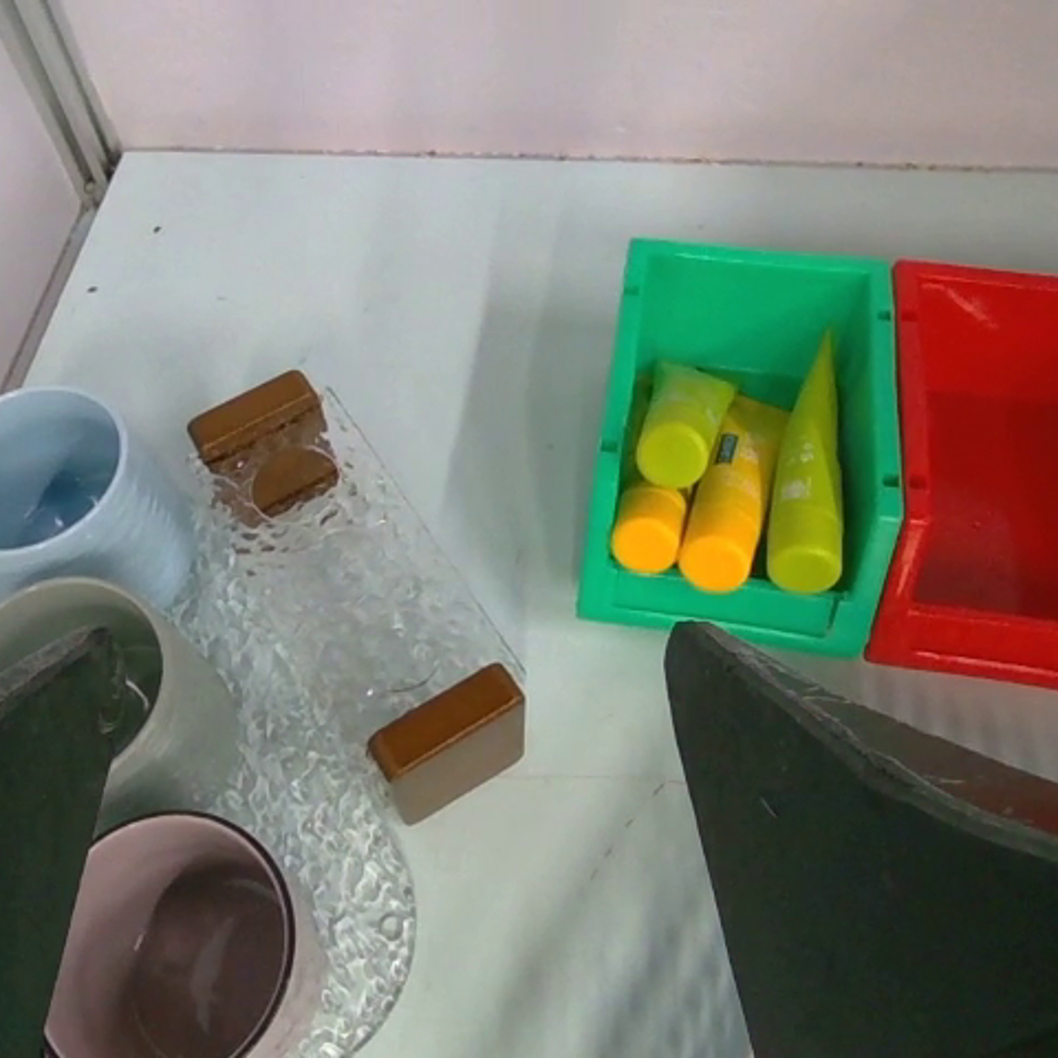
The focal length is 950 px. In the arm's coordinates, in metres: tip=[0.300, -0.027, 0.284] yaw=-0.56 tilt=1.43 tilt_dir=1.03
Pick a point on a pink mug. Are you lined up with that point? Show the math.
Pink mug: pixel (190, 975)
Spot straight below the gripper: (467, 935)
Gap right in the picture ≈ -0.111 m
Gap up in the picture ≈ -0.014 m
Picture right, in the arm's axes = (cos(yaw), sin(yaw)) = (cos(-0.56), sin(-0.56)) = (0.847, -0.531)
Picture up, in the arm's axes = (-sin(yaw), cos(yaw)) = (0.531, 0.847)
Move = gap right × picture right + gap up × picture up = -0.111 × (0.847, -0.531) + (-0.014) × (0.531, 0.847) = (-0.101, 0.047) m
Target = tip + move = (0.300, -0.027) + (-0.101, 0.047) = (0.199, 0.020) m
Distance to move = √((-0.101)² + 0.047²) = 0.111 m
Lined up (within 0.02 m)? 0.111 ≥ 0.02, so no
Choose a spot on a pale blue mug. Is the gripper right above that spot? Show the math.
Pale blue mug: pixel (54, 497)
Spot straight below the gripper: (467, 935)
Gap right in the picture ≈ -0.204 m
Gap up in the picture ≈ 0.209 m
Picture right, in the arm's axes = (cos(yaw), sin(yaw)) = (cos(-0.56), sin(-0.56)) = (0.847, -0.531)
Picture up, in the arm's axes = (-sin(yaw), cos(yaw)) = (0.531, 0.847)
Move = gap right × picture right + gap up × picture up = -0.204 × (0.847, -0.531) + 0.209 × (0.531, 0.847) = (-0.062, 0.285) m
Target = tip + move = (0.300, -0.027) + (-0.062, 0.285) = (0.238, 0.258) m
Distance to move = √((-0.062)² + 0.285²) = 0.292 m
Lined up (within 0.02 m)? 0.292 ≥ 0.02, so no
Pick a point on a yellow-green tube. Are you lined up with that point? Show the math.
Yellow-green tube: pixel (805, 490)
Spot straight below the gripper: (467, 935)
Gap right in the picture ≈ 0.150 m
Gap up in the picture ≈ 0.160 m
Picture right, in the arm's axes = (cos(yaw), sin(yaw)) = (cos(-0.56), sin(-0.56)) = (0.847, -0.531)
Picture up, in the arm's axes = (-sin(yaw), cos(yaw)) = (0.531, 0.847)
Move = gap right × picture right + gap up × picture up = 0.150 × (0.847, -0.531) + 0.160 × (0.531, 0.847) = (0.212, 0.056) m
Target = tip + move = (0.300, -0.027) + (0.212, 0.056) = (0.512, 0.029) m
Distance to move = √(0.212² + 0.056²) = 0.219 m
Lined up (within 0.02 m)? 0.219 ≥ 0.02, so no
